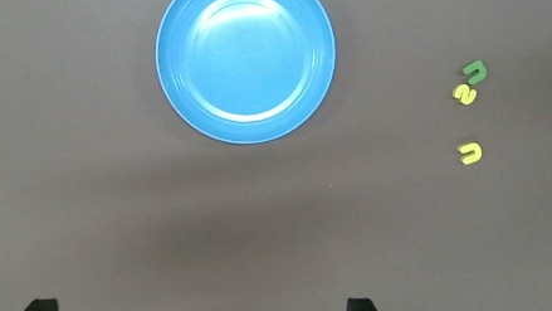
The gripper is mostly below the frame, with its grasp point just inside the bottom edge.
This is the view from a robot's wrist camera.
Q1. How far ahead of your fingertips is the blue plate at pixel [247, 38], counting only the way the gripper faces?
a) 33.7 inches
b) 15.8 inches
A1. b) 15.8 inches

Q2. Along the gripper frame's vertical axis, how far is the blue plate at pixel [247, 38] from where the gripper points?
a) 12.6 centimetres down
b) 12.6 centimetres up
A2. b) 12.6 centimetres up

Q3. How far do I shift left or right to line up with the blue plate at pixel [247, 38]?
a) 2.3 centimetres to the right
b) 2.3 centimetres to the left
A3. a) 2.3 centimetres to the right

